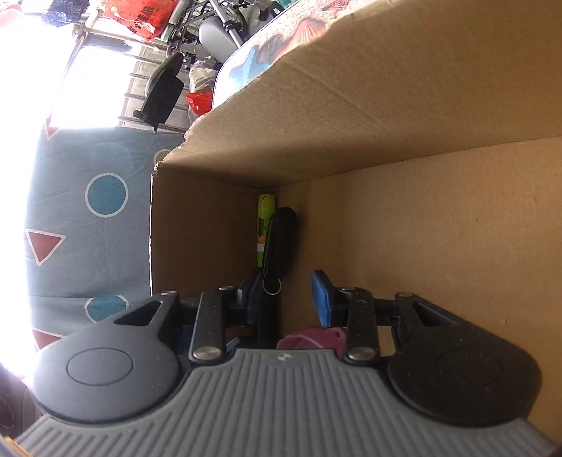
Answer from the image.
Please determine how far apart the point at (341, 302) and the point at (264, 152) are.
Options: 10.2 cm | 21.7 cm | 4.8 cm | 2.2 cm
10.2 cm
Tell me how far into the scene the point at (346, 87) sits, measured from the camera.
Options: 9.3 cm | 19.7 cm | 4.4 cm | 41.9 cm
9.3 cm
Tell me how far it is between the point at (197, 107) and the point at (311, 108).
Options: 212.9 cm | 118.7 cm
118.7 cm
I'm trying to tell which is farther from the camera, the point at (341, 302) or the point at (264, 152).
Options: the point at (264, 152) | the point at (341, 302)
the point at (264, 152)
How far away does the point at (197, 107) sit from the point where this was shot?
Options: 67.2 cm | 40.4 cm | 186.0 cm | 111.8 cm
111.8 cm
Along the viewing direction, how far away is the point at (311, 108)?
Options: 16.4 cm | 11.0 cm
11.0 cm
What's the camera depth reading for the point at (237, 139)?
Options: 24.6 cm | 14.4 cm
14.4 cm
